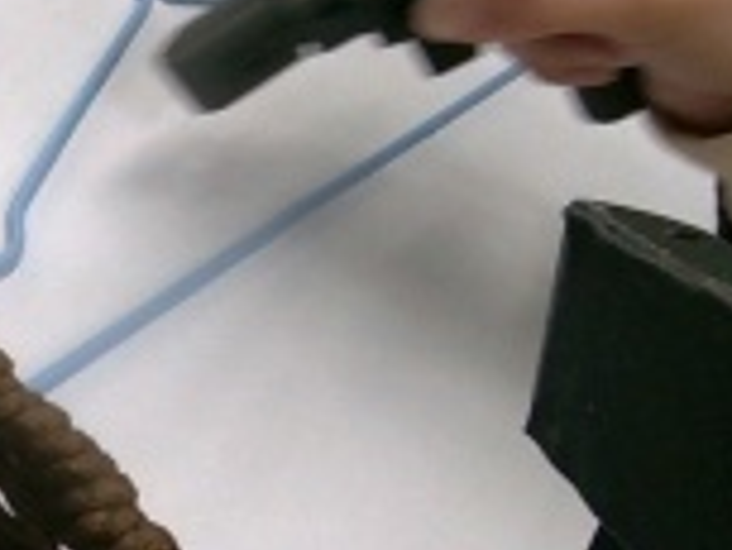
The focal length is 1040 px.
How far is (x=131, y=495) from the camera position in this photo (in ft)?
0.417

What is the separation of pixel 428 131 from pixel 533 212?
0.177 ft

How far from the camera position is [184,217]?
33.6cm

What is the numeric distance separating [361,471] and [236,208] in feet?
0.324

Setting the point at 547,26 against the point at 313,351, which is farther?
the point at 313,351

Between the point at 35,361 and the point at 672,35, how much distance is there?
189 mm

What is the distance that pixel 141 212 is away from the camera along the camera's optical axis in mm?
326

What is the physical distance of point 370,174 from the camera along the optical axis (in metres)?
0.405

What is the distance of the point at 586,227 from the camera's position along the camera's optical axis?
0.368ft

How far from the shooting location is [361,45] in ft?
1.490

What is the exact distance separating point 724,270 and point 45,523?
8.5 cm

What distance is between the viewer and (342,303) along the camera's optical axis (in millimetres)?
354

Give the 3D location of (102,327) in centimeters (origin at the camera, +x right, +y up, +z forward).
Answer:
(-7.6, -1.5, 29.1)

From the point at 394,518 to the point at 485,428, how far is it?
5.9cm

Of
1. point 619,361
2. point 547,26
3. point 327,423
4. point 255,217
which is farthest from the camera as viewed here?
point 255,217

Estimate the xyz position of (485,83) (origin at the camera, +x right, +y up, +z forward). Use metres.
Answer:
(0.049, 0.084, 0.490)

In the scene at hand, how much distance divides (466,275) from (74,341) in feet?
0.546

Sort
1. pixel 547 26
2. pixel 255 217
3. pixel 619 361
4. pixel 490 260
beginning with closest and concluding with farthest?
pixel 619 361 → pixel 547 26 → pixel 255 217 → pixel 490 260

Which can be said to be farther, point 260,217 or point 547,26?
point 260,217

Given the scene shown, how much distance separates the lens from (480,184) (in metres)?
0.441

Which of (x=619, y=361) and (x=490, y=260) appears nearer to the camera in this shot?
(x=619, y=361)

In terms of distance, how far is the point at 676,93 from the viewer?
1.064 ft

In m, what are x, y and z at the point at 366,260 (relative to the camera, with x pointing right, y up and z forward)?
(-0.002, 0.005, 0.374)
